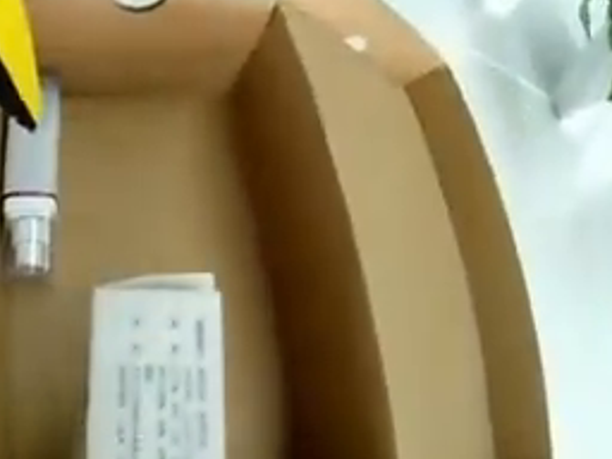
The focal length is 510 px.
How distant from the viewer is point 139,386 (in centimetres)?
9.3

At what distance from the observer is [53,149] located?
23.9 centimetres

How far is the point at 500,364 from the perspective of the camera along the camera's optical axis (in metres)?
0.307

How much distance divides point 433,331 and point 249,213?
0.126 metres

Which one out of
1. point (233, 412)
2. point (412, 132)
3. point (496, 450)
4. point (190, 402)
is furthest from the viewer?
point (412, 132)

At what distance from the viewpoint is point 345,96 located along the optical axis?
10.60 inches

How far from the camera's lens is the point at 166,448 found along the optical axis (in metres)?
0.088

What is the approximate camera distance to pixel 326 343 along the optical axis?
23.7 cm

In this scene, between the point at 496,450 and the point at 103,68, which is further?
the point at 496,450

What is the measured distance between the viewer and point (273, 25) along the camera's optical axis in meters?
0.265

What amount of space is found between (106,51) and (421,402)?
24.3 cm

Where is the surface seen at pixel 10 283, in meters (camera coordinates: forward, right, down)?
(0.222, -0.148, 0.027)

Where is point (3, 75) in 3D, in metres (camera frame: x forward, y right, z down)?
(0.131, -0.090, -0.050)

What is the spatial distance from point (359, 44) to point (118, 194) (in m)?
0.184

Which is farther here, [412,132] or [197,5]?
[412,132]

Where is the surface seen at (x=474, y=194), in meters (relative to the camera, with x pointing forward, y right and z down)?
(0.336, 0.118, -0.024)

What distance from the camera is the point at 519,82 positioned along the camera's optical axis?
51.7 cm

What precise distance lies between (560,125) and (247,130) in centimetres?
39.9

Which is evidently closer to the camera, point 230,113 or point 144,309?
point 144,309

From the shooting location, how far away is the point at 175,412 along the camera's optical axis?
0.304 ft

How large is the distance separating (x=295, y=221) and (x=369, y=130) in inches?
2.66

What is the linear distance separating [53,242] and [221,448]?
19.3cm

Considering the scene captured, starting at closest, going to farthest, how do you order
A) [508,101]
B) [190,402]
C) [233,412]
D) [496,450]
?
[190,402], [233,412], [496,450], [508,101]
